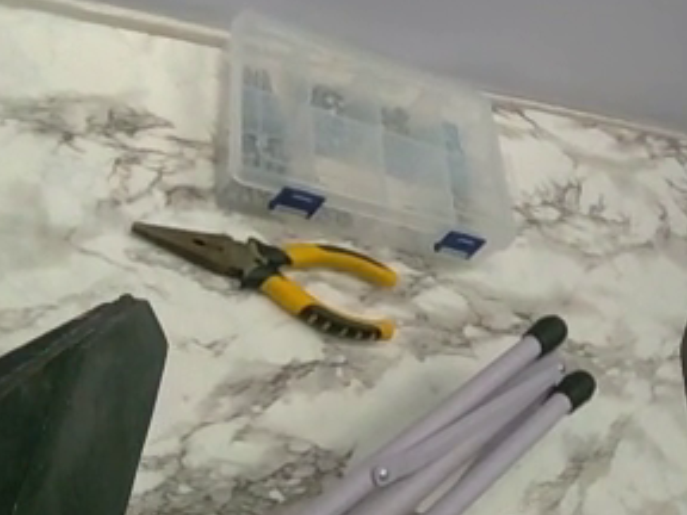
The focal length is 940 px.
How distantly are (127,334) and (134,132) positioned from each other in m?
0.44

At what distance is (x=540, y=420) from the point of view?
20.18 inches

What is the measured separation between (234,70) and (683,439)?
41.3cm

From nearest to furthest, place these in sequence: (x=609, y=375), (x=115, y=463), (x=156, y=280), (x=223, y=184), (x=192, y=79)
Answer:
(x=115, y=463) < (x=156, y=280) < (x=223, y=184) < (x=192, y=79) < (x=609, y=375)

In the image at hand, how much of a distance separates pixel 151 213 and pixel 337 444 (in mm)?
167

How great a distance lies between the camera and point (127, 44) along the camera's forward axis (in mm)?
600

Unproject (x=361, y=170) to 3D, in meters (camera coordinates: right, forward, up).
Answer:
(0.012, 0.586, 0.055)

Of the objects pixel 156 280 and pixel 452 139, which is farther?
pixel 452 139

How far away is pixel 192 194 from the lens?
0.57m

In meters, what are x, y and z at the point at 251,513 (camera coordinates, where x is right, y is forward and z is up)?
(-0.045, 0.485, -0.128)

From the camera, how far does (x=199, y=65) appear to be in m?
0.62

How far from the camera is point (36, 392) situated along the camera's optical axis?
0.374ft

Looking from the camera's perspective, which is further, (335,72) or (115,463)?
(335,72)

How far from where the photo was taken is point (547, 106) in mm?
806

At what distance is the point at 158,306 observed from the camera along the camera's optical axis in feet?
1.70

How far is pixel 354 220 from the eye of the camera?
594mm

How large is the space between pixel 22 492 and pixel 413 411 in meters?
0.47

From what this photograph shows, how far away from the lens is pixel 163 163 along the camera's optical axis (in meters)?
0.57

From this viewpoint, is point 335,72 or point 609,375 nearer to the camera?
point 335,72

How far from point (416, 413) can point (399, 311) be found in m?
0.07

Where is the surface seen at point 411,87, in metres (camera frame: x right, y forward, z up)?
(0.048, 0.652, 0.120)

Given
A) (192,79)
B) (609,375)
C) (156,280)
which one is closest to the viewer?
(156,280)

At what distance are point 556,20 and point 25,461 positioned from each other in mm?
672
